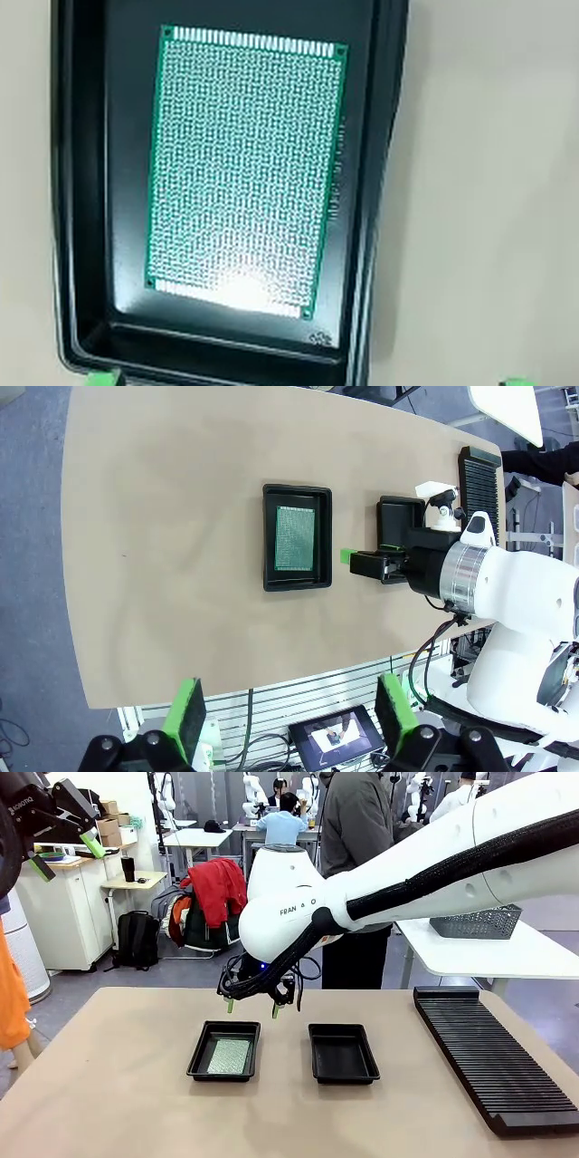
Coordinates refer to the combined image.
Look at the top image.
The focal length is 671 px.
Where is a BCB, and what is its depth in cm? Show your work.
Pixel: (248, 186)
Edges: (227, 305), (257, 35)
Size in the image = √((257 − 227)² + (305 − 35)²) = 272 px
Real size ≈ 12.0 cm
Depth = focal length × real size ÷ size in the image = 671 × 12.0 ÷ 272 = 29.6 cm
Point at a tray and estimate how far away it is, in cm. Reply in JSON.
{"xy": [74, 152], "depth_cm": 27.0}
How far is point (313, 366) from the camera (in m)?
0.292
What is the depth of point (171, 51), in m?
0.276
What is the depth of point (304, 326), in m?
0.295
